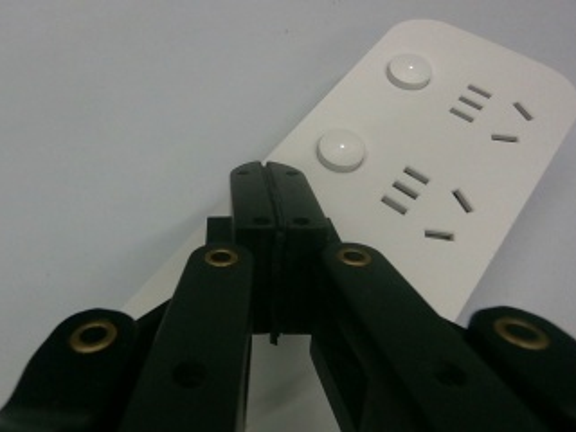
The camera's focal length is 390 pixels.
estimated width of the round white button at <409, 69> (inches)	0.6
